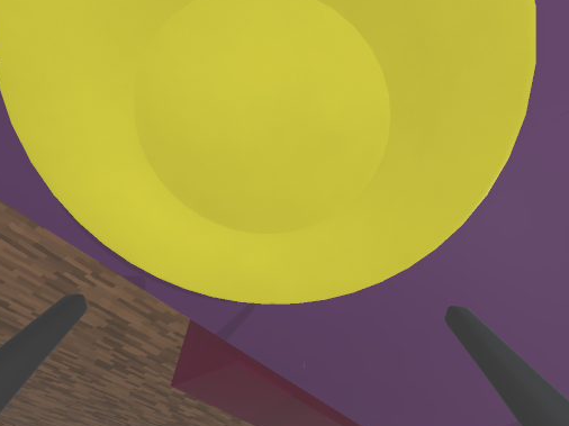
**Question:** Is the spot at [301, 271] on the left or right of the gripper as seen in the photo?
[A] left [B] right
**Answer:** B

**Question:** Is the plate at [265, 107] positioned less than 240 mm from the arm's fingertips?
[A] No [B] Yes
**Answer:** B

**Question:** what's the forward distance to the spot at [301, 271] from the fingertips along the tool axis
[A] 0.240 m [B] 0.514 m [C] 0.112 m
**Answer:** C

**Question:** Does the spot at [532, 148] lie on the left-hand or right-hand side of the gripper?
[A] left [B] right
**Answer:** B

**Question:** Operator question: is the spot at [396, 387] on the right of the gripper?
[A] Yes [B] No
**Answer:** A

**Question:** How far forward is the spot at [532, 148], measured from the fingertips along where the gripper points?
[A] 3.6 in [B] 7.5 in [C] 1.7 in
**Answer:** A

